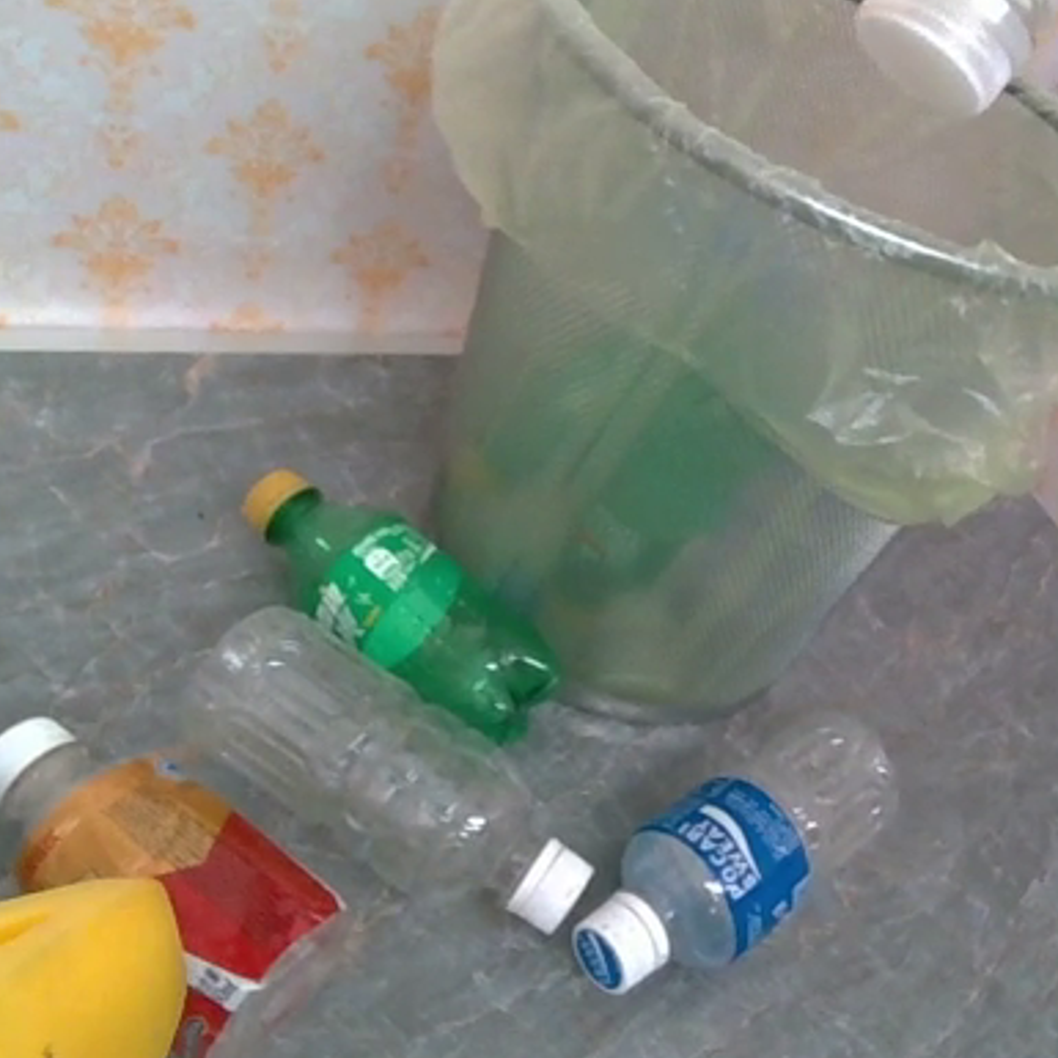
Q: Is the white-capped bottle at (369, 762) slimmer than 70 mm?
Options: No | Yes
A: Yes
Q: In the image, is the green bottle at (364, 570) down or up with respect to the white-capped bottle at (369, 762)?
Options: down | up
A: up
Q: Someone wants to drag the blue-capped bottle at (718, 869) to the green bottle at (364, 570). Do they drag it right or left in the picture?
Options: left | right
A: left
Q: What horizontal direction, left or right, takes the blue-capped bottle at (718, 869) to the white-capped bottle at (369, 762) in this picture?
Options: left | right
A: left
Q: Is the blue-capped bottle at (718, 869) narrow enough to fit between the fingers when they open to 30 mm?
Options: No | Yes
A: No
